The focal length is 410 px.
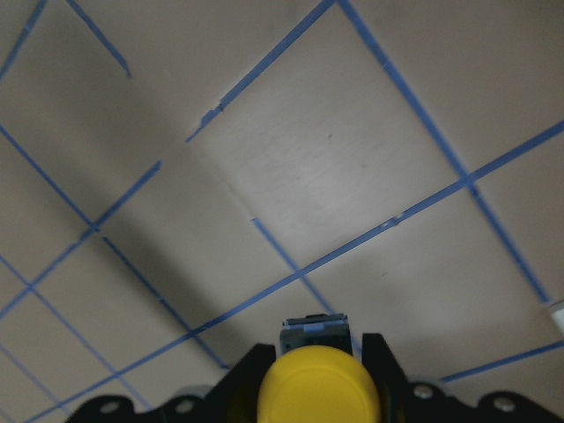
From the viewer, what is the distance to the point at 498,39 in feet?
1.263

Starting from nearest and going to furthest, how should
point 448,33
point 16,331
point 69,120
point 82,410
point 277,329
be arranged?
point 82,410 < point 448,33 < point 69,120 < point 277,329 < point 16,331

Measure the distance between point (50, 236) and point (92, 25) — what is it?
14.22 inches

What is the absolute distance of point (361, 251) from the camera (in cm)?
53.0

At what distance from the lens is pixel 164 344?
72.1cm

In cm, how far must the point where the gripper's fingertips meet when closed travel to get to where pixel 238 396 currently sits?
5.2

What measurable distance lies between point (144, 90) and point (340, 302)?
383 mm

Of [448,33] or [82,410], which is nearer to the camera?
[82,410]

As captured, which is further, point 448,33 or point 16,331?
point 16,331

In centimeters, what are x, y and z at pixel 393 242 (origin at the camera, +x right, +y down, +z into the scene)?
(13.8, 3.8, 51.2)

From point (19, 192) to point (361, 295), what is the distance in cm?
55.8

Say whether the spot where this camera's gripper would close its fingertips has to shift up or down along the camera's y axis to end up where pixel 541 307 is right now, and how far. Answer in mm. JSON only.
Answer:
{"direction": "down", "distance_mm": 58}

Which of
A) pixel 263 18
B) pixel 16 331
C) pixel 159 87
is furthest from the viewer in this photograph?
pixel 16 331

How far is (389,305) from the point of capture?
1.826ft

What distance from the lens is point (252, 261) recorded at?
585 mm

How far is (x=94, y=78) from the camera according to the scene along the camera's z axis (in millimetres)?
523

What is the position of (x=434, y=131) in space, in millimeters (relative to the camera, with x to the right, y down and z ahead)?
(163, -87, 439)

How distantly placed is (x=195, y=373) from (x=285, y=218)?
377 mm

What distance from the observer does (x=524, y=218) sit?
455 millimetres

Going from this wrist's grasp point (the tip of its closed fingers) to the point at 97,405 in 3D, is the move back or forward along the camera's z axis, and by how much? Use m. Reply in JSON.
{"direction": "back", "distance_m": 0.053}

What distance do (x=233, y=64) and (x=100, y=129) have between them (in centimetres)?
21.8

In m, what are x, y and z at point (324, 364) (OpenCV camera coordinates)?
(0.013, 0.049, 0.132)

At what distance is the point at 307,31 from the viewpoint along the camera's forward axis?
1.404 feet

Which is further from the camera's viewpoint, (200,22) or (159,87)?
(159,87)

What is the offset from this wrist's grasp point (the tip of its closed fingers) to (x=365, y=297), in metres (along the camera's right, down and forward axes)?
(0.100, 0.058, 0.401)

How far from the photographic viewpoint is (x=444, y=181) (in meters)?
0.460

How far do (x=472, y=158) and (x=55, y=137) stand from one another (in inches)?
21.71
